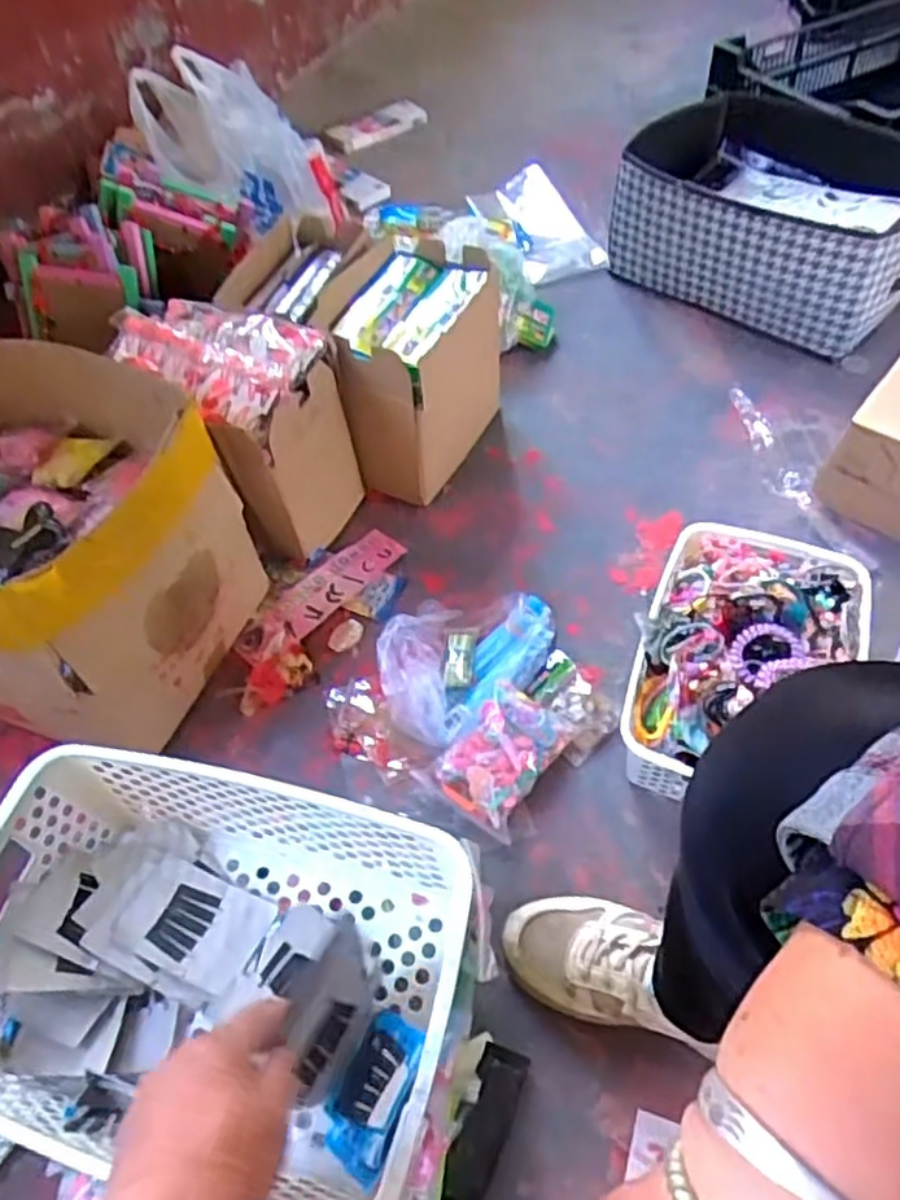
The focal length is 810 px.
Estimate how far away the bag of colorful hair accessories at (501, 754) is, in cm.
80.2
